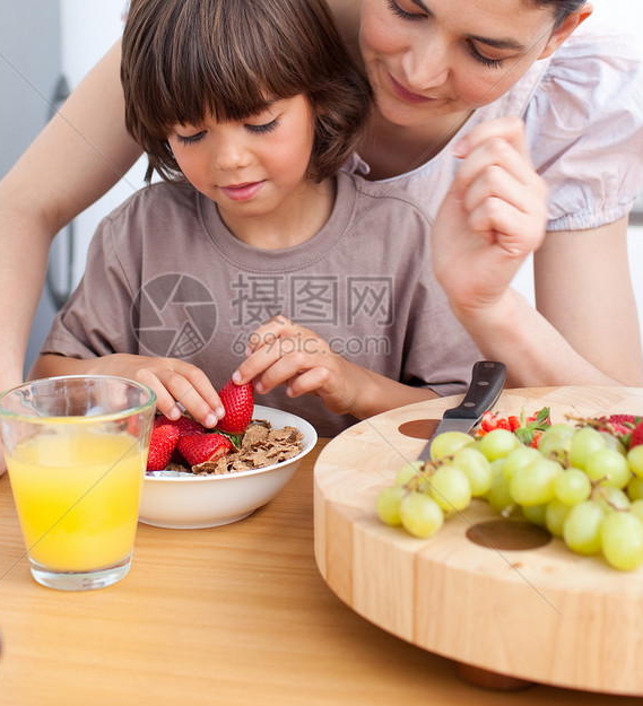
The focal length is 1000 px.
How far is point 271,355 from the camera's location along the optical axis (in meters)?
0.97

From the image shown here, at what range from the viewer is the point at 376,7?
102 centimetres

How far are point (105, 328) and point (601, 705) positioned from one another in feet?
2.73

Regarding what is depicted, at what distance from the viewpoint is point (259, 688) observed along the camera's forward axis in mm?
594

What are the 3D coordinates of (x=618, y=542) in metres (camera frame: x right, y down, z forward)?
(0.16, 0.10, 0.57)

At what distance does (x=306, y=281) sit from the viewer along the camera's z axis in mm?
1291

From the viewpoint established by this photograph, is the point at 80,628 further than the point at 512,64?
No

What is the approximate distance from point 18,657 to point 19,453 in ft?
0.48

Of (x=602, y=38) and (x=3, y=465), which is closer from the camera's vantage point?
(x=3, y=465)

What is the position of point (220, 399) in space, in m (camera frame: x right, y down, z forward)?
(-0.09, 0.04, 0.93)

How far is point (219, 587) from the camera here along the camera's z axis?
28.0 inches

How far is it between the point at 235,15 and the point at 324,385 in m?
0.41

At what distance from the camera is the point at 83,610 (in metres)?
0.68

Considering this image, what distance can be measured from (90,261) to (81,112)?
0.64 feet

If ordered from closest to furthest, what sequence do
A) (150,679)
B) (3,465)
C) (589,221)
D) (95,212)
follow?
(150,679) < (3,465) < (589,221) < (95,212)

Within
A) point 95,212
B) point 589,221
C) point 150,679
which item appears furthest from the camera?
point 95,212

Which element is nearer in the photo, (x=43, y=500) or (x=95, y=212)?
(x=43, y=500)

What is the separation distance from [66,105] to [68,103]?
0.04 ft

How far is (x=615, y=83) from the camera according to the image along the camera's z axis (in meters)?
1.27

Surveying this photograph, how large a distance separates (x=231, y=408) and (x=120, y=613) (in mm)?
282

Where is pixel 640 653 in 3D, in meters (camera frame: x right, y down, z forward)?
(0.17, 0.16, 0.55)

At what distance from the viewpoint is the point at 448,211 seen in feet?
2.98

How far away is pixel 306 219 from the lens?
1.31m
